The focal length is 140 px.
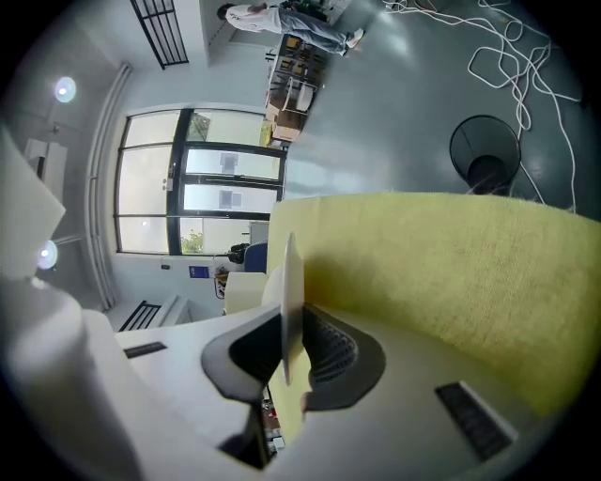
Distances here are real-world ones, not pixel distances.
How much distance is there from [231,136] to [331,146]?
2.672m

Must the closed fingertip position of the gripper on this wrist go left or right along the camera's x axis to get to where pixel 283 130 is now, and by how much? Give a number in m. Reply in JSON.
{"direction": "left", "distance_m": 0.291}

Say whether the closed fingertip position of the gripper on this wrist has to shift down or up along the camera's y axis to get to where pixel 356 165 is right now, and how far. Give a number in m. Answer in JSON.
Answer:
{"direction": "up", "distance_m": 0.668}

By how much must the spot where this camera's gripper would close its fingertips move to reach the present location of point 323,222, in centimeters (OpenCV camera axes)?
(3.4, -7.1, 5.1)

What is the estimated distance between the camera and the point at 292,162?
2.688 meters

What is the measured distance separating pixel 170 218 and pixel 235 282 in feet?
11.939

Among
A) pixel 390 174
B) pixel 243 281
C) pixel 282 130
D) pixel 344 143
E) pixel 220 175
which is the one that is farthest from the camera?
pixel 220 175

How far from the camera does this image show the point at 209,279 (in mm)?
2917

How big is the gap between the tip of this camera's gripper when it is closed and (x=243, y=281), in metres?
0.298

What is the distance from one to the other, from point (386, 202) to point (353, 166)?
121.4cm

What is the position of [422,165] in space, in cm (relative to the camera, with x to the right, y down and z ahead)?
(67.0, -39.7, 57.8)

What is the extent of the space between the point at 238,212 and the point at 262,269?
9.606 ft

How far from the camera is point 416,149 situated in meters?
0.590

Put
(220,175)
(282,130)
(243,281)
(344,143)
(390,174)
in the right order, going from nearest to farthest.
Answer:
(243,281) < (390,174) < (344,143) < (282,130) < (220,175)

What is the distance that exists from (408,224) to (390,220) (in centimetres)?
2.0

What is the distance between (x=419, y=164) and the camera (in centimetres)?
59.3

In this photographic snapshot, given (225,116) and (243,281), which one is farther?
(225,116)

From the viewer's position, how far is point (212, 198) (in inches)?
113.70

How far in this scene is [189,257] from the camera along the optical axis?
109.77 inches

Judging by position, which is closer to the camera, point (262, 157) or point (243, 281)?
point (243, 281)

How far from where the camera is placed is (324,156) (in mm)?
1556

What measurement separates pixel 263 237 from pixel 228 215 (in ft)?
3.360

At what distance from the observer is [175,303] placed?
2.495 meters

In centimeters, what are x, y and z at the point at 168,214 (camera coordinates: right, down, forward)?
(-300.6, -54.9, 255.7)

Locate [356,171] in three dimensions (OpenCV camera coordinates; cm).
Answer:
(48.0, -56.4, 108.0)

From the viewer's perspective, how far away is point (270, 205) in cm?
335.7

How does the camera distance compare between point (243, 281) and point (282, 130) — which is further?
point (282, 130)
